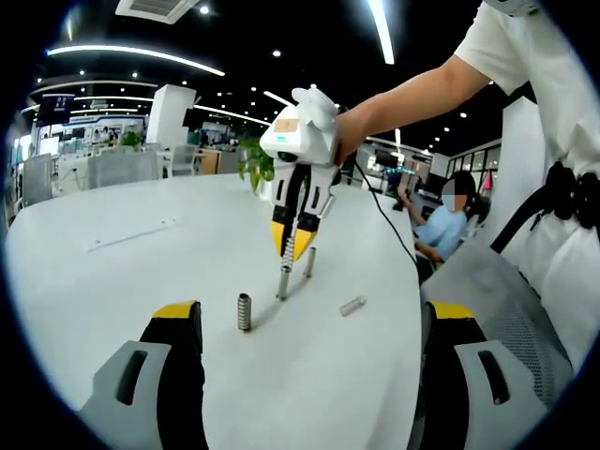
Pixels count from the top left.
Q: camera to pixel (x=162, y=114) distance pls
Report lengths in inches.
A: Looks like 146.5 inches.
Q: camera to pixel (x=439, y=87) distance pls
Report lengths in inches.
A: Looks like 7.8 inches.
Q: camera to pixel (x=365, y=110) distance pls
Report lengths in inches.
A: Looks like 9.2 inches.
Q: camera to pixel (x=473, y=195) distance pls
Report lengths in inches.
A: Looks like 34.7 inches.
